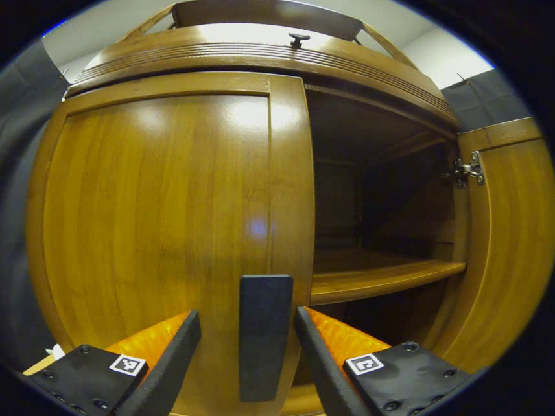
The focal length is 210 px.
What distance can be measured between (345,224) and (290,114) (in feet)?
1.443

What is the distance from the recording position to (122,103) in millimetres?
130

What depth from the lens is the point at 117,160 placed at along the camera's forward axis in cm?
12.8

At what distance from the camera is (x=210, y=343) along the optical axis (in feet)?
0.424

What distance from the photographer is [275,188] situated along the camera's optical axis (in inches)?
5.96

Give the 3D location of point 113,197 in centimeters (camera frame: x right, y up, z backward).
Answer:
(-12.8, 1.2, -12.6)

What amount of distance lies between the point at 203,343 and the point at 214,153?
0.577ft

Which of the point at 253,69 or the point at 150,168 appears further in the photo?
the point at 253,69

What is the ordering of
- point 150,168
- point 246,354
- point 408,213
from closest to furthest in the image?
point 246,354
point 150,168
point 408,213

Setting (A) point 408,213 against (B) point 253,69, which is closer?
(B) point 253,69

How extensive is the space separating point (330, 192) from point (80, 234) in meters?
0.524

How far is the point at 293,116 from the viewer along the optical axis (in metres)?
0.161

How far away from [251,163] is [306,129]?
0.191ft

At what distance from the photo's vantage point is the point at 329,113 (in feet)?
0.771

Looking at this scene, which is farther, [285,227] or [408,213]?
[408,213]

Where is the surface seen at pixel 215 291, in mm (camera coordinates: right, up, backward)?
(-44, -70, -136)

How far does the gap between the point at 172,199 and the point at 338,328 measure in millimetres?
153

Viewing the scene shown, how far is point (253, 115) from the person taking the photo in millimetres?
156

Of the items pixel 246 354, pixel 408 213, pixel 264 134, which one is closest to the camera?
pixel 246 354

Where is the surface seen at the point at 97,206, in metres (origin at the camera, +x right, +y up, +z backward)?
(-0.144, 0.005, -0.121)

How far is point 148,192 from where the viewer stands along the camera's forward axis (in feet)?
0.437

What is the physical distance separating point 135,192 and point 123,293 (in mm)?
96

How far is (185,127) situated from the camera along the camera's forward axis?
143 millimetres
